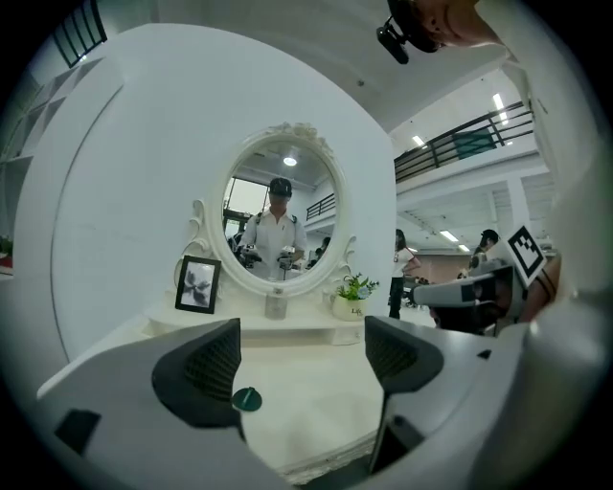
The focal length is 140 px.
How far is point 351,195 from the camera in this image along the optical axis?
629mm

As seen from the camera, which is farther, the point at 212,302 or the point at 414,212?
the point at 414,212

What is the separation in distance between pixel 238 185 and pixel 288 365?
60.9cm

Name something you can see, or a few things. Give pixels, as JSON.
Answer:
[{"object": "green compact", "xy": [246, 400]}]

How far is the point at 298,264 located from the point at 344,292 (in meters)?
0.205

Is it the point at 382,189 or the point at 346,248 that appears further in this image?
the point at 382,189

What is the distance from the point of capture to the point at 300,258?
1.867ft

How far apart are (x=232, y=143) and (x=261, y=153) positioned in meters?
0.125

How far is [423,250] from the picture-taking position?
4.713m

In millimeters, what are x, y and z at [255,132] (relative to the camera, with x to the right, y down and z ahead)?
(-202, -451, 469)

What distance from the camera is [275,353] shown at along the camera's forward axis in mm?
364

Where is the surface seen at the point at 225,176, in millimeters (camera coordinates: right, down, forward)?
(-277, -239, 431)

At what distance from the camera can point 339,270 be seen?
0.590m

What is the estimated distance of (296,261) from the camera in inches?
22.12

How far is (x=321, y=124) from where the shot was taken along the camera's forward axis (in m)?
0.609

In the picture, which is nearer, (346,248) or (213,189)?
(213,189)

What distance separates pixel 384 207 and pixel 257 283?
2.623 ft

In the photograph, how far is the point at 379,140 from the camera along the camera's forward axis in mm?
842
